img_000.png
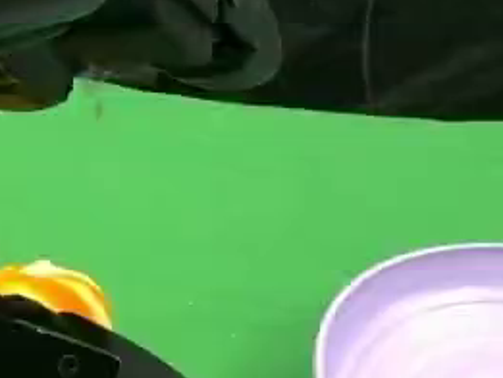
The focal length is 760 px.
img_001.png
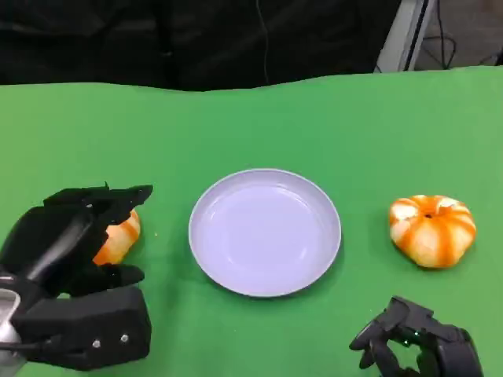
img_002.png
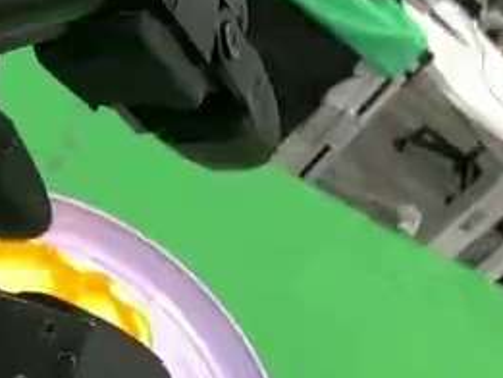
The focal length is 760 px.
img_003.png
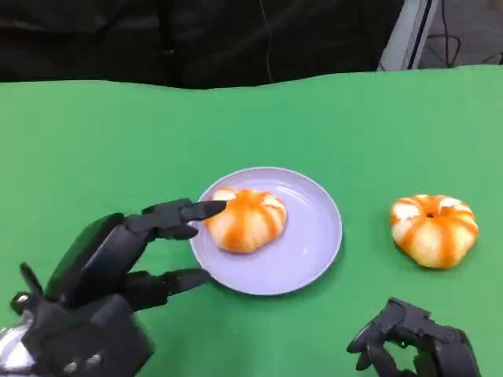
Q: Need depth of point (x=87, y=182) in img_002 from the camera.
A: 45.7 centimetres
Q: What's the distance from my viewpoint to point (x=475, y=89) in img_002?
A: 130.4 centimetres
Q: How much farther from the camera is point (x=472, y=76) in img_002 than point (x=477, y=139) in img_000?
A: 86.1 centimetres
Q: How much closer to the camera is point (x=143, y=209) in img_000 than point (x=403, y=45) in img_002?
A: 68.8 centimetres
